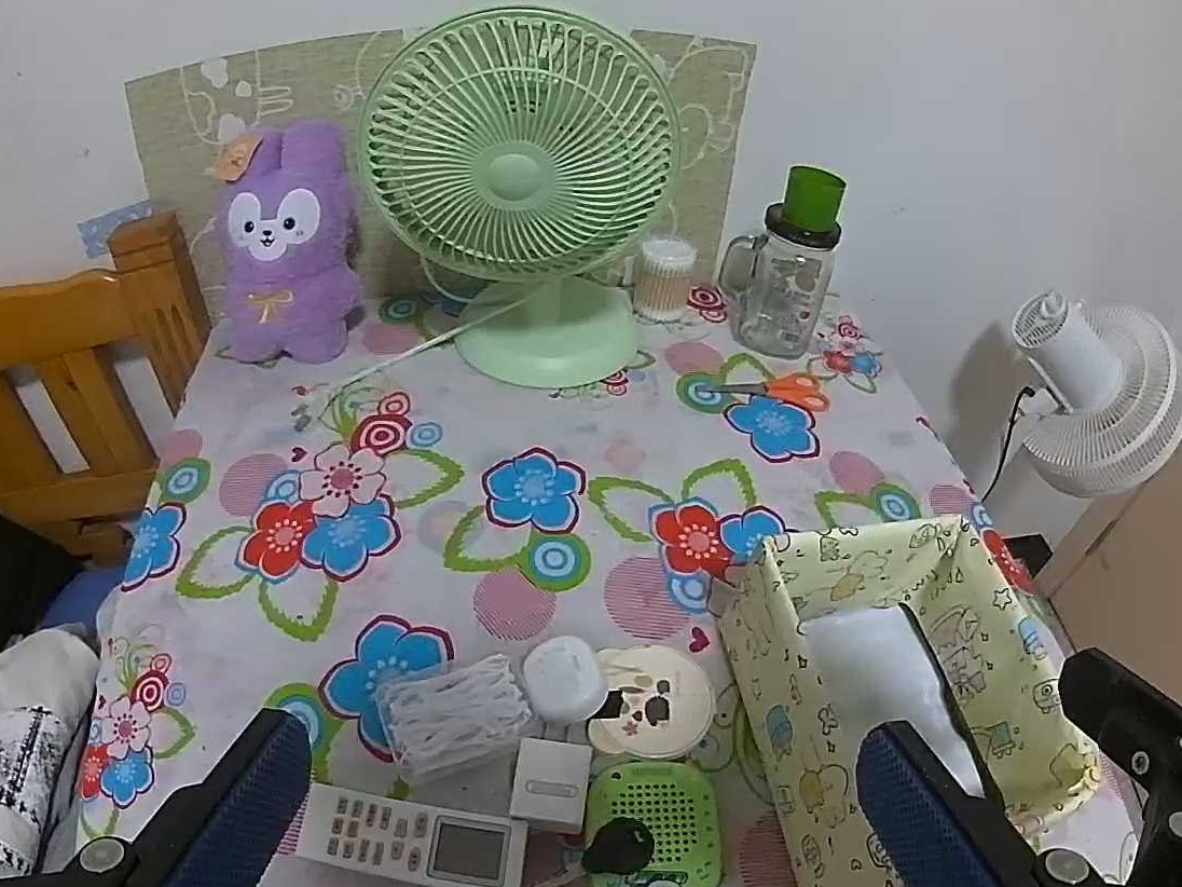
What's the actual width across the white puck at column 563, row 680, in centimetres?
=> 4.4 cm wide.
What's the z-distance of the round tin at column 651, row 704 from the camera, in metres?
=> The round tin at column 651, row 704 sits about 0.380 m away.
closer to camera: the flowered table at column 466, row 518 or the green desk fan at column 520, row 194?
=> The nearer one is the green desk fan.
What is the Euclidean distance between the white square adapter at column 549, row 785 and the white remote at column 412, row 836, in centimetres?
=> I get 7.8 cm.
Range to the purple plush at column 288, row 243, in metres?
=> I'd estimate 0.498 m.
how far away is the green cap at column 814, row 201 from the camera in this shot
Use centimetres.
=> Around 50.3 cm.
